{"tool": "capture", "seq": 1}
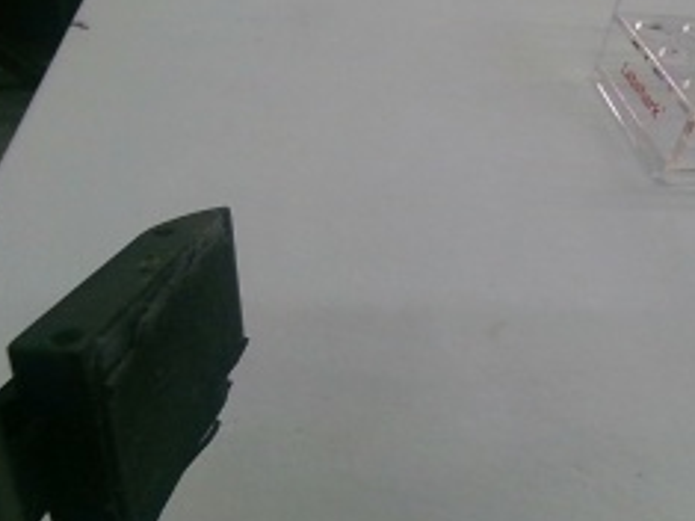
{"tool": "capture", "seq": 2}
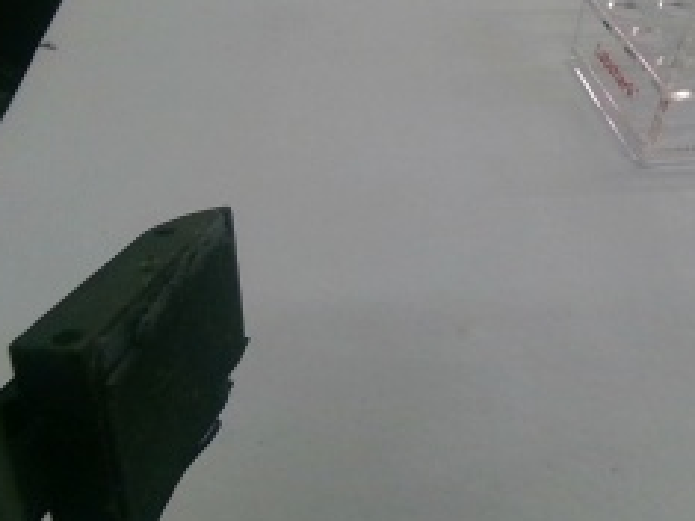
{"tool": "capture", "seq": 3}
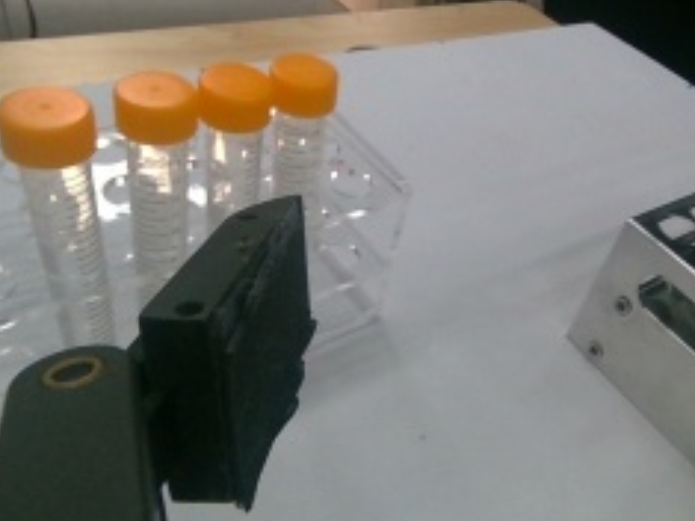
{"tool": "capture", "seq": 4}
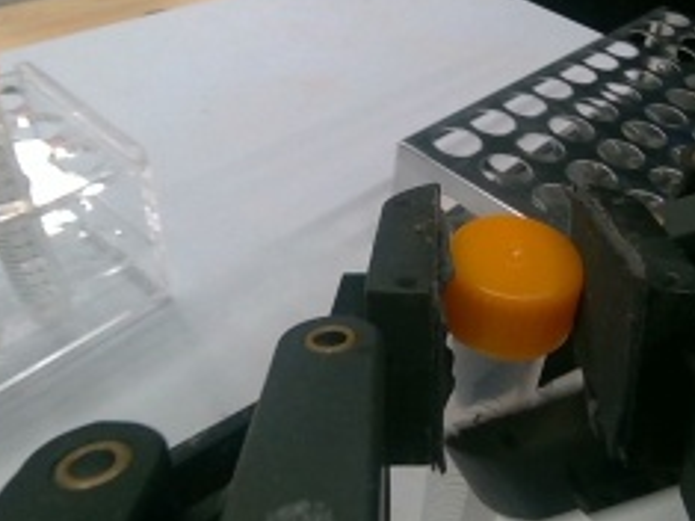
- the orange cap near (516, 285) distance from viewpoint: 3.6 inches
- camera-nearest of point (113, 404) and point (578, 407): point (578, 407)
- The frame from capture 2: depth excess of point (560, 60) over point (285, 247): 3.1 inches
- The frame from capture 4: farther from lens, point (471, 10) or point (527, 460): point (471, 10)
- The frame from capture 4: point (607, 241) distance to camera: 3.3 inches
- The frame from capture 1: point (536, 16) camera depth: 13.1 inches
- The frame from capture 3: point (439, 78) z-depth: 18.3 inches
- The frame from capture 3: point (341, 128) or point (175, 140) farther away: point (341, 128)
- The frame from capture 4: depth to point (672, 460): 3.0 inches
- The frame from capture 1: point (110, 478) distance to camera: 2.7 inches
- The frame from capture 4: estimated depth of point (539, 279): 3.7 inches
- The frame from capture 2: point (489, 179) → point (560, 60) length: 3.9 inches
